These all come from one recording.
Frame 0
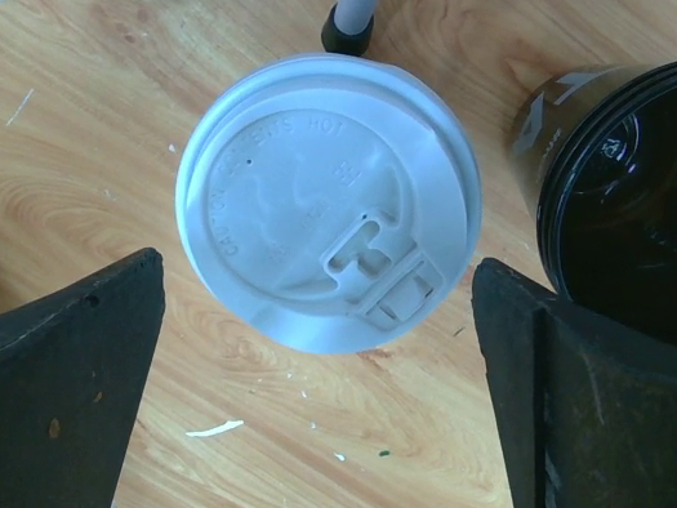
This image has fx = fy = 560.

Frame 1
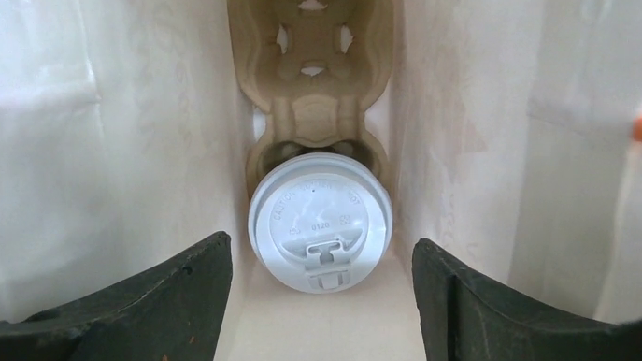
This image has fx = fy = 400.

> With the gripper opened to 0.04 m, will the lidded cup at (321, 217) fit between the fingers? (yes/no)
no
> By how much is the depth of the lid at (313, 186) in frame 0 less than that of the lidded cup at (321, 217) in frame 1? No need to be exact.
0.09 m
